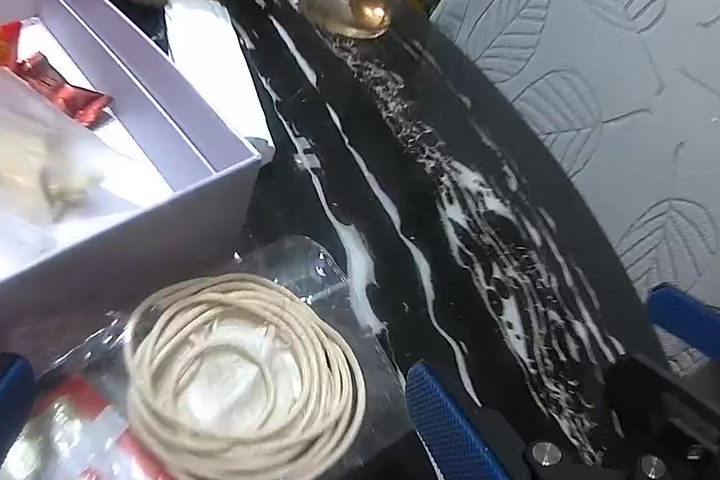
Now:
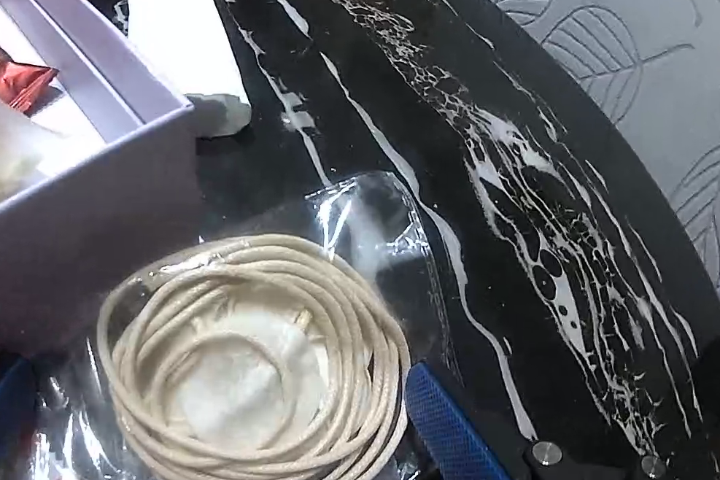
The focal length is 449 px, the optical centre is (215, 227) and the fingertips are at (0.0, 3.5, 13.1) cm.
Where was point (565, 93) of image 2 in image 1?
[528, 148]
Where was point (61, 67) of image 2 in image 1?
[113, 95]
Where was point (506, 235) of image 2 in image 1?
[467, 264]
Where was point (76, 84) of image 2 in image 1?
[129, 113]
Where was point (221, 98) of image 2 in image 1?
[252, 141]
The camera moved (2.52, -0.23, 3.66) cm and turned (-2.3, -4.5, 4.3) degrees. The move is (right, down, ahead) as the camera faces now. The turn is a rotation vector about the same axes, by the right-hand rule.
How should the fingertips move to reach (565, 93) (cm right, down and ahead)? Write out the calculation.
In image 1: (528, 148)
Lens distortion: too large to triangulate
Depth ≈ 19.5 cm
Right of the camera ≈ 20.5 cm
Down from the camera ≈ -7.9 cm
From the fingertips = (right, down, depth) − fingertips = (20.5, -7.9, 19.5) − (0.0, 3.5, 13.1) = (20.5, -11.4, 6.4) cm
Would closing now pinch that exact spot? no
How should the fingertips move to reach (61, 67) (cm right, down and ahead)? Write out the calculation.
In image 1: (113, 95)
Lens distortion: too large to triangulate
Depth ≈ 16.5 cm
Right of the camera ≈ -6.2 cm
Down from the camera ≈ -6.4 cm
From the fingertips = (right, down, depth) − fingertips = (-6.2, -6.4, 16.5) − (0.0, 3.5, 13.1) = (-6.2, -9.9, 3.4) cm
Would closing now pinch that exact spot? no
